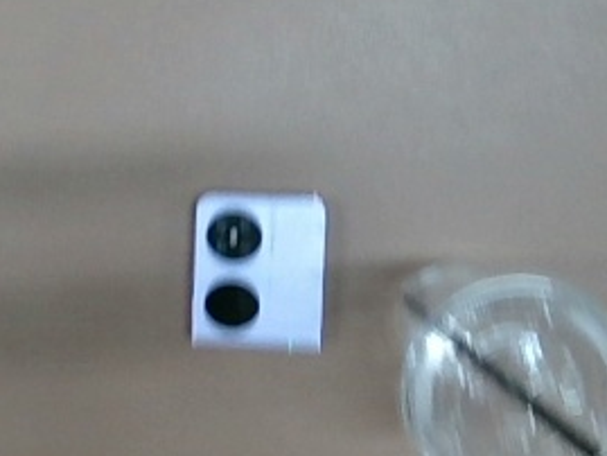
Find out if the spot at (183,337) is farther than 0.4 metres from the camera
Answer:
yes
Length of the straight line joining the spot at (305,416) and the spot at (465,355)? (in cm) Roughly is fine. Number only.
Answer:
15
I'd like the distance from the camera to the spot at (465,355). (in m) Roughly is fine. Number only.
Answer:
0.42
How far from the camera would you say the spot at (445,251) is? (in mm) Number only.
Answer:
523
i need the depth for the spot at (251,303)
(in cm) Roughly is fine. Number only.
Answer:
51
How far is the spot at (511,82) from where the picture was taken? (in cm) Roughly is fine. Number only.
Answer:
51
